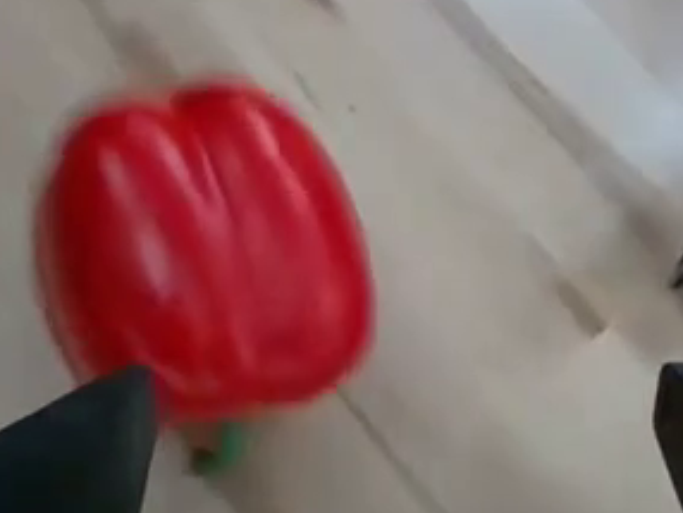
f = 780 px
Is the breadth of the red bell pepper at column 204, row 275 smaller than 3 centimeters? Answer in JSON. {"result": false}
